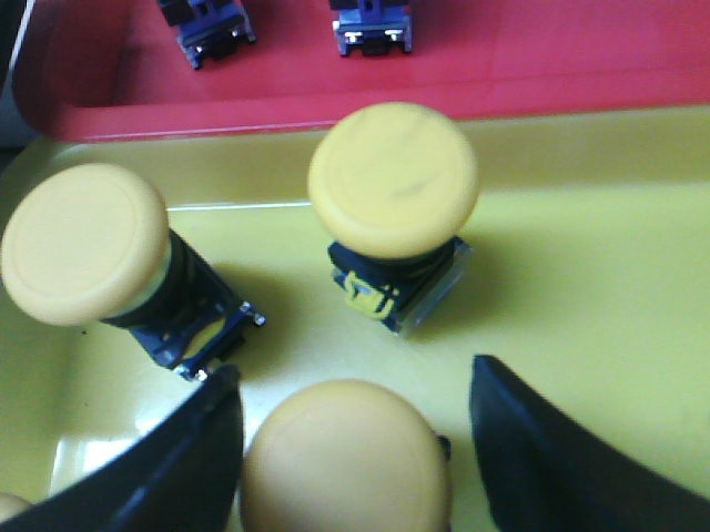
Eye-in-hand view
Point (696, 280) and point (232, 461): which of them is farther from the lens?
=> point (696, 280)
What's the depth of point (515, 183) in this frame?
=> approx. 0.193 m
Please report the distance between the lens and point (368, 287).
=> approx. 0.152 m
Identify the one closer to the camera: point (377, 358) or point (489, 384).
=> point (489, 384)
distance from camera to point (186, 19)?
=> approx. 0.210 m
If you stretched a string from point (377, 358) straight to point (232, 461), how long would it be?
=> approx. 0.085 m
